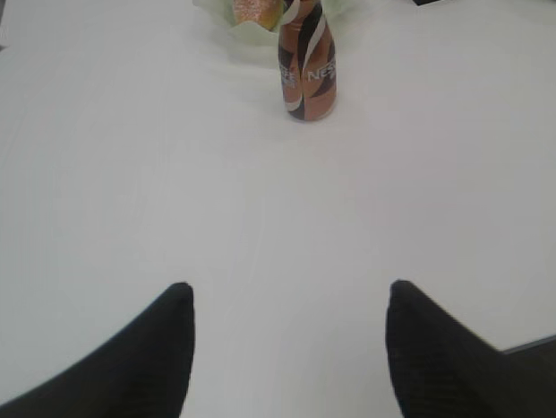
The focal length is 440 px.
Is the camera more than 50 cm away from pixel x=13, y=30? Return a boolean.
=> True
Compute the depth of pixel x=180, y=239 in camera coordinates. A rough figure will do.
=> Roughly 41 cm
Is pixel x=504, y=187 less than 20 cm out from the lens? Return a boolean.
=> False
